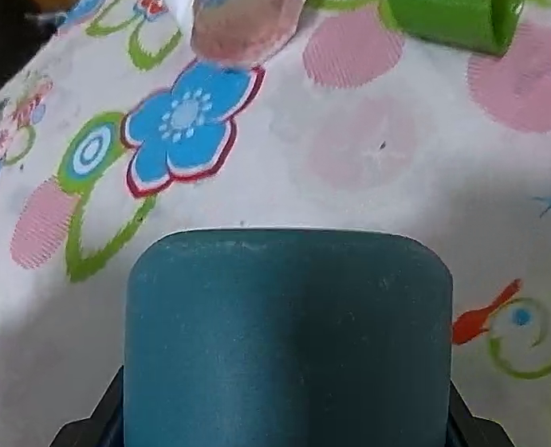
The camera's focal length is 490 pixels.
Could you work out the distance between the surface at [170, 257] and the surface at [419, 350]? Tell me briefly. About 5 centimetres, straight-line.
Could you work out the distance between the surface at [292, 163] and the surface at [295, 366]? Tell me briefly. About 15 centimetres, straight-line.
Could you work out the distance between the surface at [383, 96] and the surface at [8, 110]? Tell me briefly. About 31 centimetres, straight-line.
Say whether the surface at [419, 350] is located less than 10 centimetres from the camera that shot this. (Y/N) Y
I'd like to know how much farther the surface at [269, 88] is than the surface at [295, 366] from where the camera is. Answer in a sentence. It's 17 centimetres farther away.
Camera-to-surface at [8, 110] range? Answer in a sentence. The surface at [8, 110] sits about 36 centimetres away.
How far is the surface at [292, 163] from where the picture was taken? Tell me briefly. 21 centimetres from the camera.
distance camera the surface at [170, 257]
Answer in a sentence. It's 8 centimetres away.
